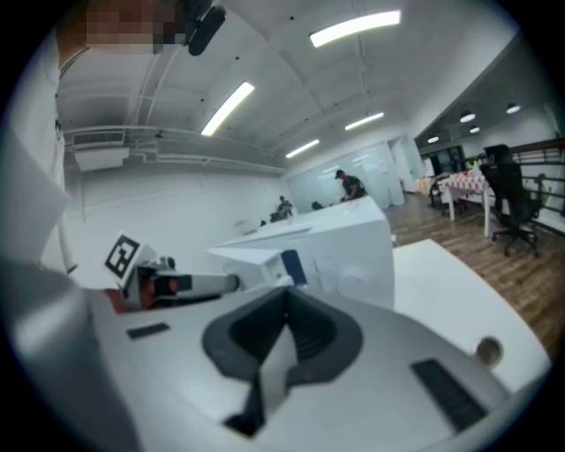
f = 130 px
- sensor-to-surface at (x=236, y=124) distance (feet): 10.6
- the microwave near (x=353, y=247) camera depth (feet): 0.5
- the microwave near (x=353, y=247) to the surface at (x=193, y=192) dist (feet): 12.0
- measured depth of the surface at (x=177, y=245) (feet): 7.7
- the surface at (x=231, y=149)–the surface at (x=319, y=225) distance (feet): 15.0
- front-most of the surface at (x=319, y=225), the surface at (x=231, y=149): surface at (x=319, y=225)
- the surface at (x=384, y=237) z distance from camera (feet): 0.4
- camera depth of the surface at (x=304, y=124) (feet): 13.7
